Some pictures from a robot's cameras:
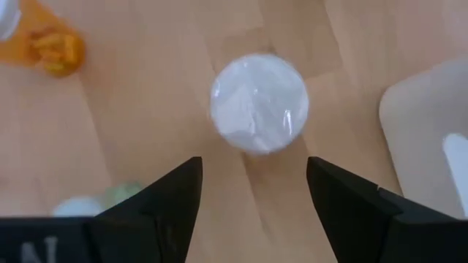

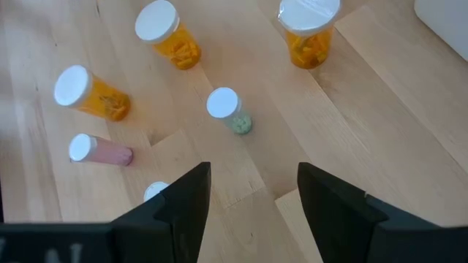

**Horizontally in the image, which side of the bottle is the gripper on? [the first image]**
right

